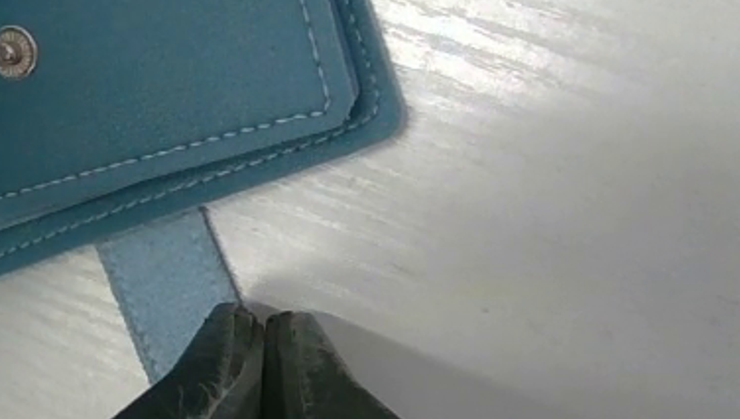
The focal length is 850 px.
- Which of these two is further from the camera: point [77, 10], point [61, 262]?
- point [61, 262]
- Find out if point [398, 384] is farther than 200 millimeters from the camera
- no
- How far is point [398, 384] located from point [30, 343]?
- 73 millimeters
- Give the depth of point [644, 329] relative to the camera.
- 144 millimeters
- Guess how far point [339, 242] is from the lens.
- 151 millimeters
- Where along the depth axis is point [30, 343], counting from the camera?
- 161 millimeters
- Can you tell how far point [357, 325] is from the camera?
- 151 millimeters
